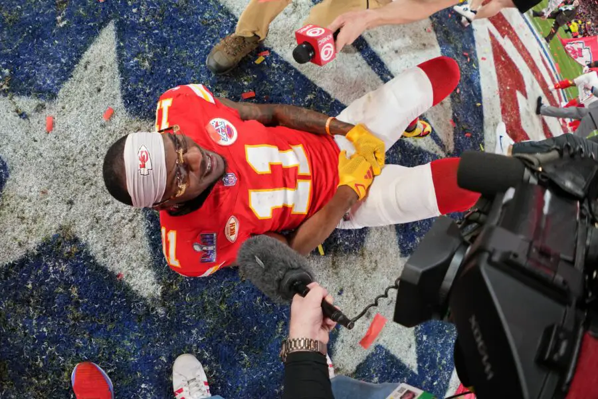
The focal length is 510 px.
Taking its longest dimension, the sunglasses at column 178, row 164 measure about 0.15 m.
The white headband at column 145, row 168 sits 1.08 m from the camera.
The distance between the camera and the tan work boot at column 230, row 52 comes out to 1.53 m.
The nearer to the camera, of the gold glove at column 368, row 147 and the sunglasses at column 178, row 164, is the sunglasses.
